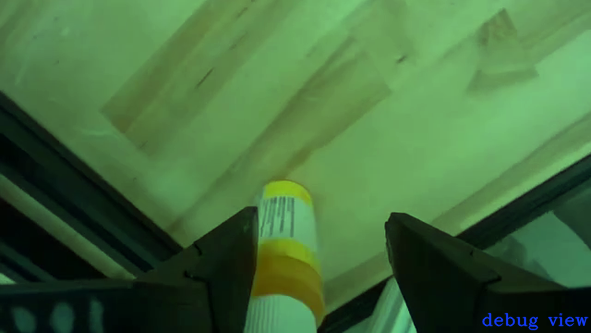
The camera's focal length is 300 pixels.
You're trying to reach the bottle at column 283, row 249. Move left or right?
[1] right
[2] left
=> 2
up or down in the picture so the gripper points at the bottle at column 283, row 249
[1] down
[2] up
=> 1
